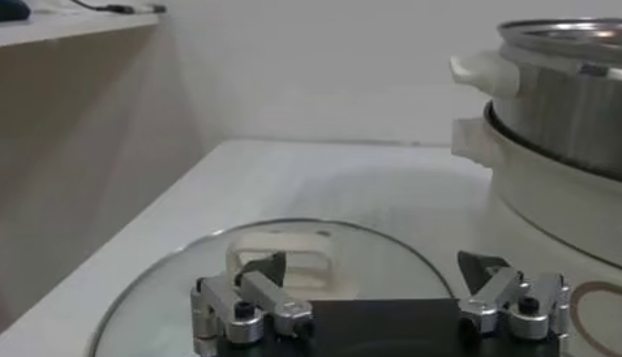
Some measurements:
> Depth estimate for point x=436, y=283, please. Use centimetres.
37.7 cm
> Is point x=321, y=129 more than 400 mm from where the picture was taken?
yes
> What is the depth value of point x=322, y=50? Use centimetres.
67.3 cm
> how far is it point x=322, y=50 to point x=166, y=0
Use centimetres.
26.2 cm
